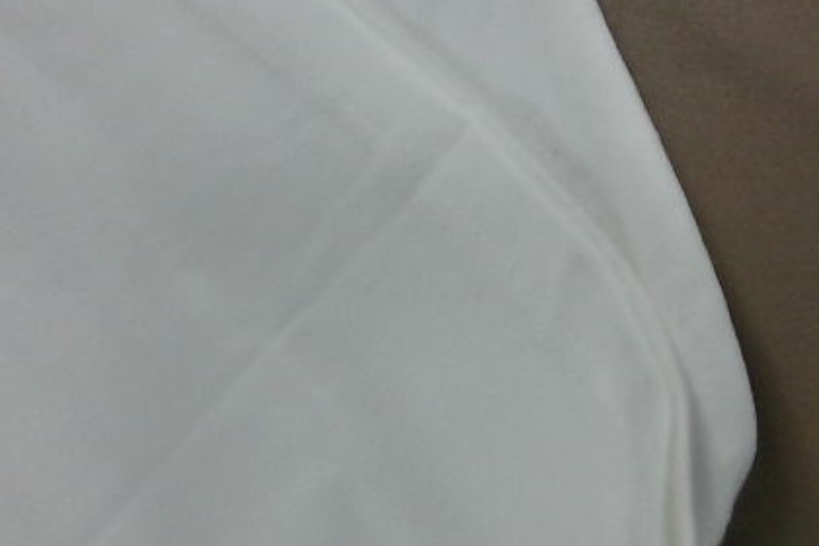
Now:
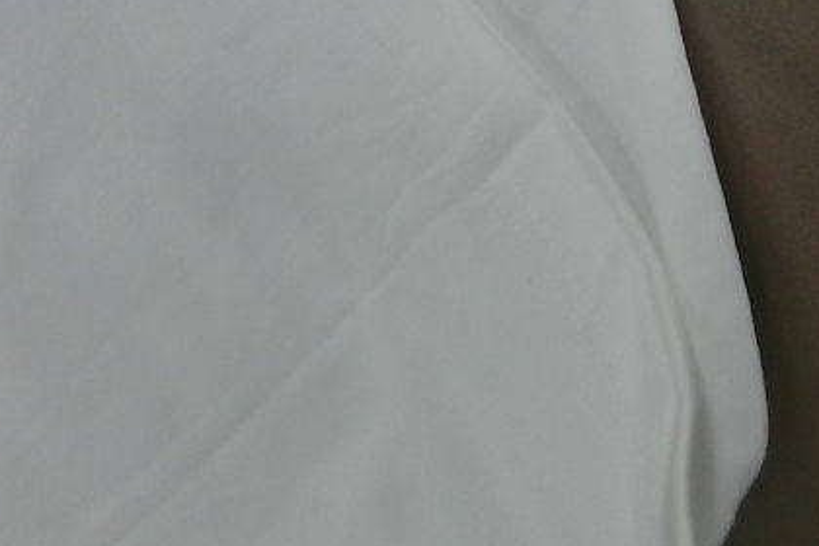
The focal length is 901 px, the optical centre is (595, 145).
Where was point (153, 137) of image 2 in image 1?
[78, 299]
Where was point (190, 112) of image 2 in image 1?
[124, 267]
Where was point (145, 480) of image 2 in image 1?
out of view
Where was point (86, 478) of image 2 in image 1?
out of view
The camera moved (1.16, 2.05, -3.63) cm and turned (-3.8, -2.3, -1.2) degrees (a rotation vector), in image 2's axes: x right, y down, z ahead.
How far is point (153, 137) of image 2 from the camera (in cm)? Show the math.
Same point in image 1: (78, 299)
Lens distortion: small
With the camera's turn undone = (78, 299) rotated by (3.8, 2.3, 1.2) degrees = (127, 225)
Disparity in y = 225 − 137 = 88 px
Pixels from centre = 225 − 145 = 80 px
Depth = (focal length × move down − pixels from centre × move ahead) ÷ disparity = (901 × 2.05 − 80 × (-3.63)) ÷ 88 = (1847.05 − (-290.4)) ÷ 88 = 2137.45 ÷ 88 = 24.3 cm
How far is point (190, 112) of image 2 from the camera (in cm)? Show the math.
Same point in image 1: (124, 267)
Lens distortion: small
With the camera's turn undone = (124, 267) rotated by (3.8, 2.3, 1.2) degrees = (170, 196)
Disparity in y = 196 − 112 = 84 px
Pixels from centre = 196 − 145 = 51 px
Depth = (focal length × move down − pixels from centre × move ahead) ÷ disparity = (901 × 2.05 − 51 × (-3.63)) ÷ 84 = (1847.05 − (-185.13)) ÷ 84 = 2032.18 ÷ 84 = 24.2 cm
